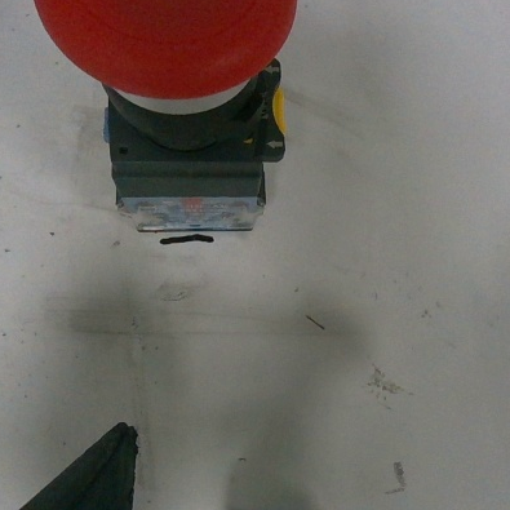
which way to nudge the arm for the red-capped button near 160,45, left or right Left.
